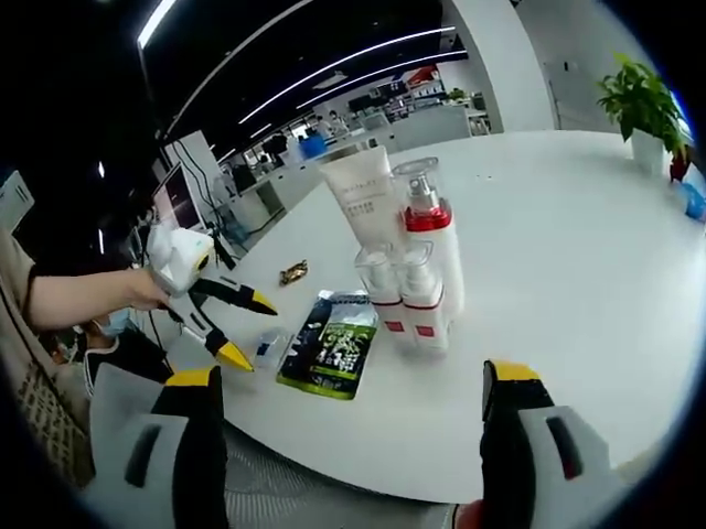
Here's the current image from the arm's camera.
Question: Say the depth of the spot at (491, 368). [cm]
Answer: About 8.3 centimeters.

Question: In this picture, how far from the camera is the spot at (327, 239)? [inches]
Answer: About 20.3 inches.

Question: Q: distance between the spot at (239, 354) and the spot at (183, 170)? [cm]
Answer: About 56.7 centimeters.

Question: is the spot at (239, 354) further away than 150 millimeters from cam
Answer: Yes.

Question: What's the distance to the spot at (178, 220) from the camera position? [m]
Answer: About 0.607 meters.

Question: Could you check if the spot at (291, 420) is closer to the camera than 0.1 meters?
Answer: No.

